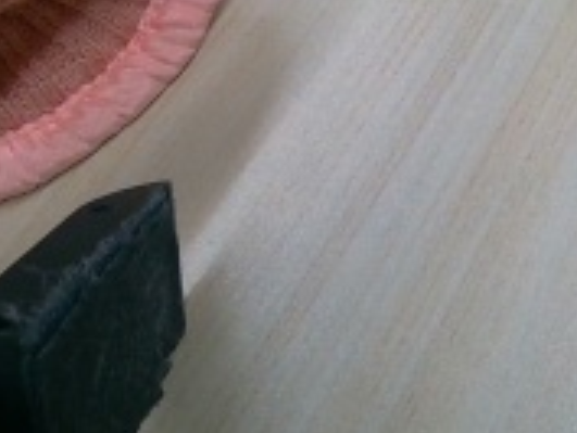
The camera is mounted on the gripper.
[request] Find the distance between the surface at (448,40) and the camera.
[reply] Around 12.8cm.
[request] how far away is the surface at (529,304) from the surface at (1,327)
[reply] Around 7.3cm.
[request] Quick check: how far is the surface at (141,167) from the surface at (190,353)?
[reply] Around 3.4cm.
